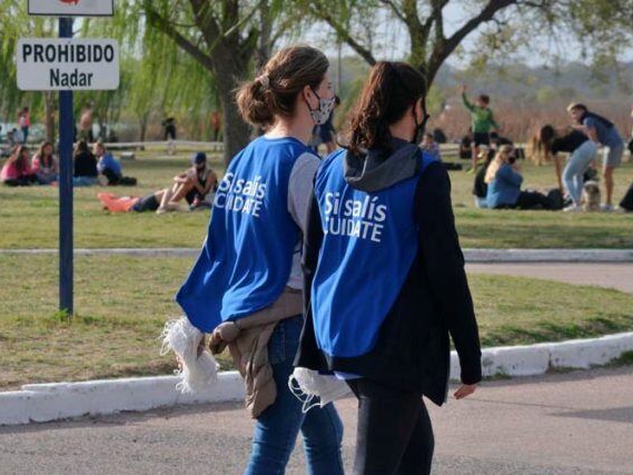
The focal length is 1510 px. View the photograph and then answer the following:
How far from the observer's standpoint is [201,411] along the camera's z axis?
8.14 metres

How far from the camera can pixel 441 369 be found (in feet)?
14.8

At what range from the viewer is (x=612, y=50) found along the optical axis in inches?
1283

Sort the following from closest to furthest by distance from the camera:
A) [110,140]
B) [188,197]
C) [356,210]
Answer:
[356,210] → [188,197] → [110,140]

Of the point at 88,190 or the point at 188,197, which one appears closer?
the point at 188,197

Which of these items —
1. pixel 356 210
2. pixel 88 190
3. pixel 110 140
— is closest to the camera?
pixel 356 210

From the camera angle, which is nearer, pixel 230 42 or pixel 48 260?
pixel 48 260

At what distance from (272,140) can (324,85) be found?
26cm

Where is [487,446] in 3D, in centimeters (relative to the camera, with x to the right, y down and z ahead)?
(82, 101, 725)

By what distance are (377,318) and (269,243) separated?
0.66m

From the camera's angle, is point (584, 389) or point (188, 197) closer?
point (584, 389)

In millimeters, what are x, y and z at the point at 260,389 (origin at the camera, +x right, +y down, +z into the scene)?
(-181, 497, 4925)

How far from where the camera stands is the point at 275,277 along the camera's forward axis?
4975 millimetres

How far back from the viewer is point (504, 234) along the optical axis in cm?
1844

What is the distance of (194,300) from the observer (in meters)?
5.25

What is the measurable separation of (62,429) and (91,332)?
2.08 m

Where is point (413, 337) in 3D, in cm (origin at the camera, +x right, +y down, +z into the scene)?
(29, 30, 446)

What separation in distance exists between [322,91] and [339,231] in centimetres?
62

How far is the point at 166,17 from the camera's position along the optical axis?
71.4 feet

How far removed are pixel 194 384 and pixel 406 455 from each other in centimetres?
107

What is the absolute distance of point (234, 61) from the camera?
22959mm

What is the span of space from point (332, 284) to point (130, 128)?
7395cm

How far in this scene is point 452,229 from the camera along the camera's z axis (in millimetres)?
4455
